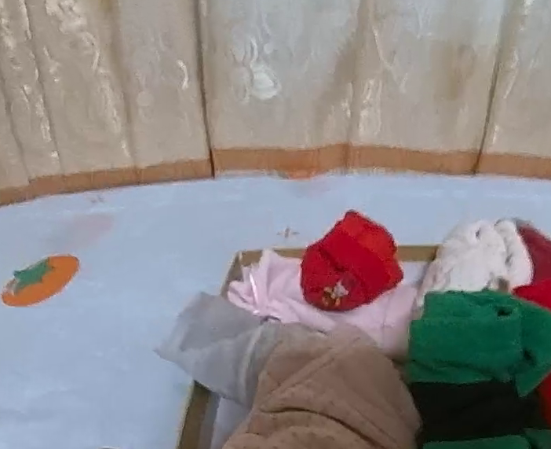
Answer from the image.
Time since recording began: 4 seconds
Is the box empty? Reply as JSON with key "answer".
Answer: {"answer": "no"}
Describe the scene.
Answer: A shallow open box holding folded and rolled cloth items in red, pink, grey, brown, green, black and white sits on a pale blue surface. The surface has an orange round print with a green top on the left. Beige patterned curtains with a brownish-orange lower border hang behind it.
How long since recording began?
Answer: 4 seconds
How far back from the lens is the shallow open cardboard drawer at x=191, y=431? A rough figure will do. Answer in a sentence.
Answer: The distance between the lens and the shallow open cardboard drawer at x=191, y=431 is 22 cm.
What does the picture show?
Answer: It shows a shallow box of colorful folded cloth items on a light blue surface in front of beige curtains.
